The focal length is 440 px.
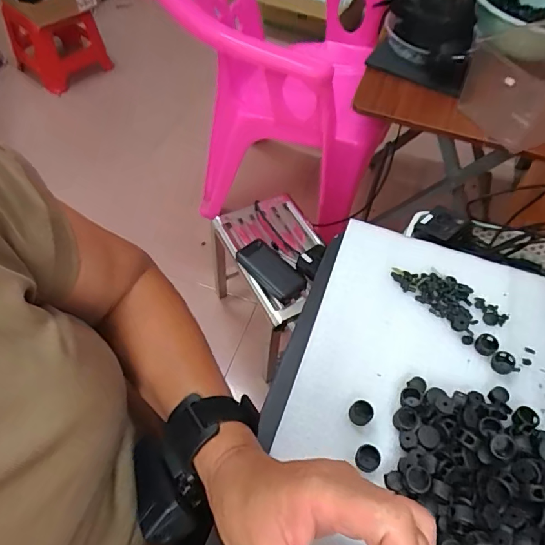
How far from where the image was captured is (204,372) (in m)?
0.33

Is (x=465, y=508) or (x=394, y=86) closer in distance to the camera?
(x=465, y=508)

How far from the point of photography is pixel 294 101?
1.07m

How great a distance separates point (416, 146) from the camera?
1525mm

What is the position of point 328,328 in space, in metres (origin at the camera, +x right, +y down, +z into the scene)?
(0.048, 0.048, 0.378)

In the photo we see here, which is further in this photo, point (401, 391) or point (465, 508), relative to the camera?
point (401, 391)

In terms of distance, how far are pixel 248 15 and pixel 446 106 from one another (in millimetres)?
626

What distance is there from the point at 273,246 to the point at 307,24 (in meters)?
1.49

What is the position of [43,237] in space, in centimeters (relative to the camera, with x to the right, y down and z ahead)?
(-13.5, -2.1, 26.1)

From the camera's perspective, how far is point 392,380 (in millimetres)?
355

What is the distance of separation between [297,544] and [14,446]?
14.3 centimetres

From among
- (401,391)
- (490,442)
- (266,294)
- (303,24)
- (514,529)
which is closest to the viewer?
(514,529)

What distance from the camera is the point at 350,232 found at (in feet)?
1.47

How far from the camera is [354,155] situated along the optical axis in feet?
3.54

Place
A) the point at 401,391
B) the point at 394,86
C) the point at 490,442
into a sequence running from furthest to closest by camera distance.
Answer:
the point at 394,86 > the point at 401,391 > the point at 490,442

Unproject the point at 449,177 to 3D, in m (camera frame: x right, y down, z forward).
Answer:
(0.454, -0.242, 1.133)

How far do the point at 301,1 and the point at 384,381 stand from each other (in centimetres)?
214.7

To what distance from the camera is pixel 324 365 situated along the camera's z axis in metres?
0.36

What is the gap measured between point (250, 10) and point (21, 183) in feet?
3.89

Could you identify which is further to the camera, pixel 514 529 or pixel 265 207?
pixel 265 207

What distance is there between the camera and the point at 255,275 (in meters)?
0.94

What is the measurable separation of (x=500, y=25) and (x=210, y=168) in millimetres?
842

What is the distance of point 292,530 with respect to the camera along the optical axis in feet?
0.72
